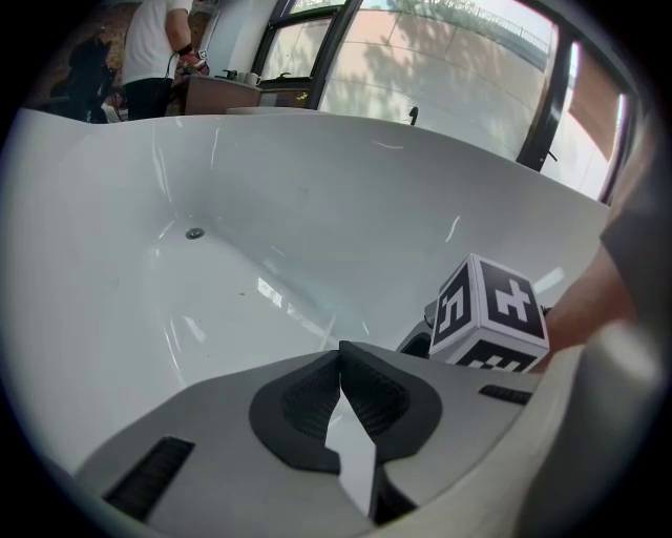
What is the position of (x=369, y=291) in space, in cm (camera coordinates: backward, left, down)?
(-37.7, -7.7, 5.5)

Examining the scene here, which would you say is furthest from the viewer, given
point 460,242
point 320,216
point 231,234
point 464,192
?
point 231,234

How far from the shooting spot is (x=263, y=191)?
1.393ft

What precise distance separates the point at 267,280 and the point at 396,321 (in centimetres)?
34.2

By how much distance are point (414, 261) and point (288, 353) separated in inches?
12.72

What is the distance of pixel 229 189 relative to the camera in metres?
0.45

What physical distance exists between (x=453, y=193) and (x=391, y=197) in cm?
13.0

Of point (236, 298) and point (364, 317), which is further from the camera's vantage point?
point (364, 317)

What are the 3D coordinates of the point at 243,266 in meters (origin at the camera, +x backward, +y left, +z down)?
(-0.396, 0.257, -0.007)

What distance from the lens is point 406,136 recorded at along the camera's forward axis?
0.855 feet

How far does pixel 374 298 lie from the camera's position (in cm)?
37.6

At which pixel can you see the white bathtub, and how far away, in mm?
[316,211], 381 mm

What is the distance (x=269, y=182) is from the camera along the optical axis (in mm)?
411

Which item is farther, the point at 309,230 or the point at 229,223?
the point at 229,223

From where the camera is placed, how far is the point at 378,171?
0.31 meters

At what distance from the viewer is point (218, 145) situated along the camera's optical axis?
40.6 centimetres

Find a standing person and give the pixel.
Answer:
[152, 53]

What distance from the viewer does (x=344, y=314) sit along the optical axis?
1.274 ft

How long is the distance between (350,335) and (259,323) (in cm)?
20.5
